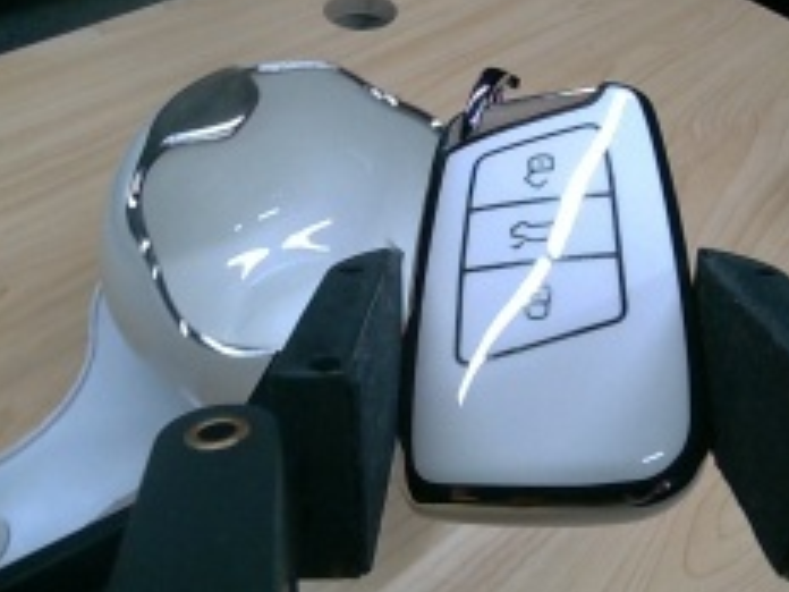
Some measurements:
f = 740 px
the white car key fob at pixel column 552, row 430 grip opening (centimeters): 4.3
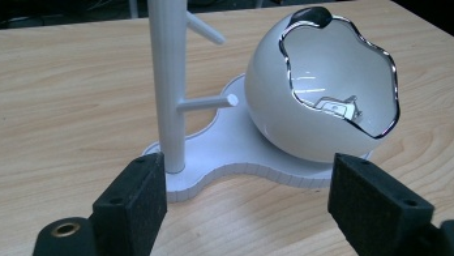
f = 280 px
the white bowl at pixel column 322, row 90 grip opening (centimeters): 12.0
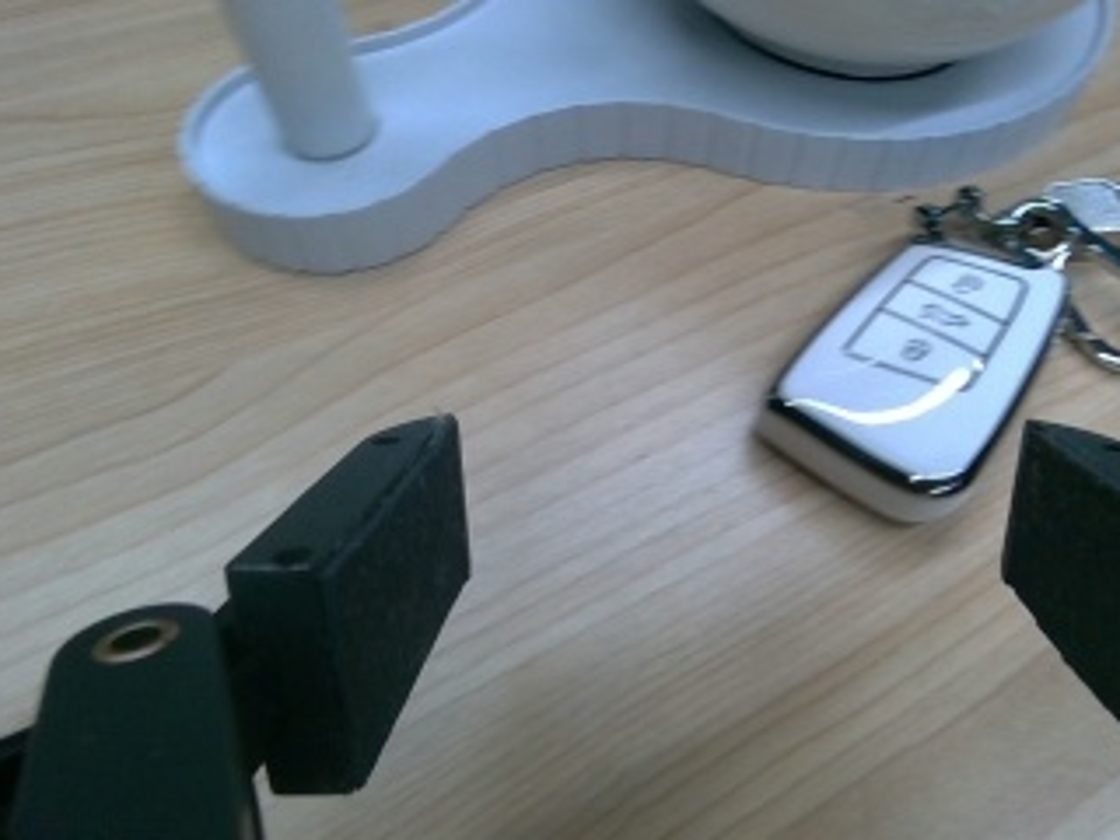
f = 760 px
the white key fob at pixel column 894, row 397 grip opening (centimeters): 3.6
